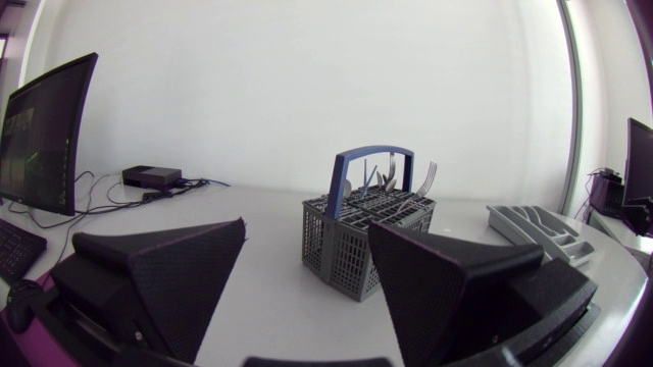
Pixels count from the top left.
### Estimate, in the real 3D scene, the distance from the point at (339, 307) to the point at (322, 268).
About 7.0 cm, straight-line.

### How far does the camera sit from the point at (322, 268)?
It's roughly 33.9 cm from the lens.

### Please report the distance between the lens and the point at (220, 61).
It's 74.2 cm away.

### Tell me which of the point at (178, 46) and the point at (339, 307) is more distant from the lens.
My answer is the point at (178, 46).

### If I'm looking through this camera, how far away is the point at (243, 80)?
Roughly 75.5 cm from the viewpoint.

### Camera distance of the point at (457, 24)?
67.8 cm.

### distance from camera to the point at (387, 137)?
Maybe 78.0 cm.

